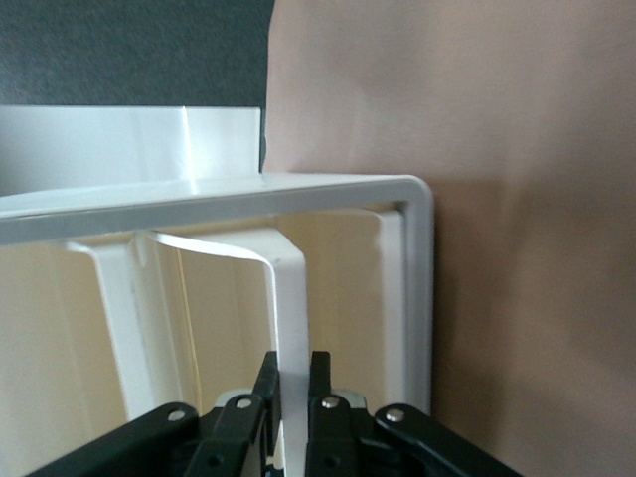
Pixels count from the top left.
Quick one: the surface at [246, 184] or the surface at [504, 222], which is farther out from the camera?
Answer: the surface at [246, 184]
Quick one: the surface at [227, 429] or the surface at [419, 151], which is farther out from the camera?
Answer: the surface at [419, 151]
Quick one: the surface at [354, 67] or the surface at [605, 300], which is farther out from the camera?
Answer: the surface at [354, 67]
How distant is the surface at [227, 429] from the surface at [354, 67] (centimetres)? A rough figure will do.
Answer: 27 cm
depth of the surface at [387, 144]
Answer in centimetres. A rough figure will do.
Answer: 26 cm
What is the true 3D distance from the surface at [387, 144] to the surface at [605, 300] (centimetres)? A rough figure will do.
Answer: 16 cm
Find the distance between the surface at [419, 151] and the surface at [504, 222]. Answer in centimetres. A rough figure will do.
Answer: 7 cm
